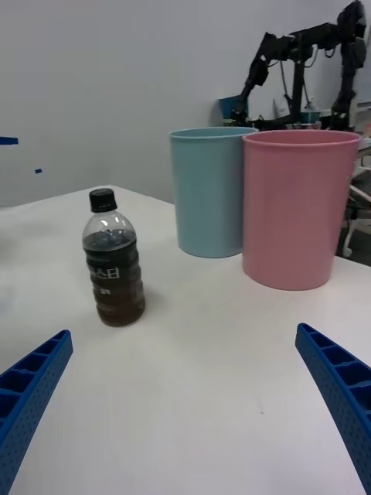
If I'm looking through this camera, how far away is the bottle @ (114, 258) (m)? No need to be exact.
The bottle @ (114, 258) sits about 0.37 m away.

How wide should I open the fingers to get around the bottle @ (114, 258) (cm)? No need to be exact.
About 7 cm, judging by the image.

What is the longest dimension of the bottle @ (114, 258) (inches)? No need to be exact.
Around 7 in long.

